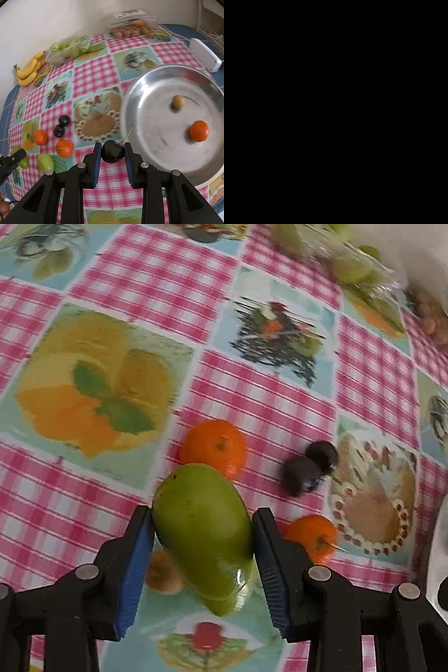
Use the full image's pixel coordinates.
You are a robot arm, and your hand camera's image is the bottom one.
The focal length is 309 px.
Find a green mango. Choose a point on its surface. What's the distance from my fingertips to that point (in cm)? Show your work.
Where the fingertips would meet: pixel (199, 513), depth ≈ 13.1 cm
Green mango: pixel (205, 534), depth ≈ 9.7 cm
Forward = object depth − fingertip depth = 9.7 − 13.1 = -3.4 cm
Right of the fingertips ≈ 0.2 cm
Down from the fingertips ≈ -0.2 cm
Straight-line distance = √(forward² + right² + down²) = √((-3.4)² + 0.2² + (-0.2)²) = 3.4 cm
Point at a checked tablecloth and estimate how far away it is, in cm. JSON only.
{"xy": [144, 281], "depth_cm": 23.9}
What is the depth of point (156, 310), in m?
0.23
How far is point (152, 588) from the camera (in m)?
0.15
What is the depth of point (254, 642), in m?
0.17
